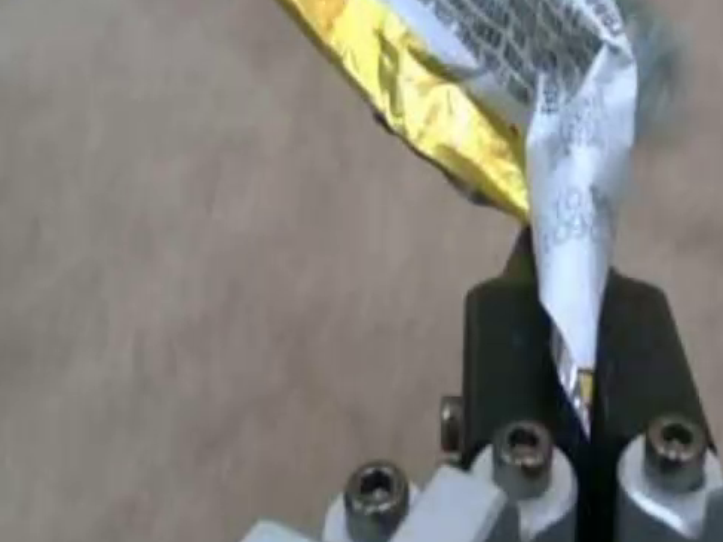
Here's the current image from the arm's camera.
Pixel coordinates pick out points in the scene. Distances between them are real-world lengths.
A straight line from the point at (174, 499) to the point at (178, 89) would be 0.293 m long.
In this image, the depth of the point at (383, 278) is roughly 0.399 m.
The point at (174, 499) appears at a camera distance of 0.316 m.
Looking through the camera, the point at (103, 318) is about 0.393 m away.
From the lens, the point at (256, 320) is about 0.384 m away.
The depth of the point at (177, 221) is 0.443 m.
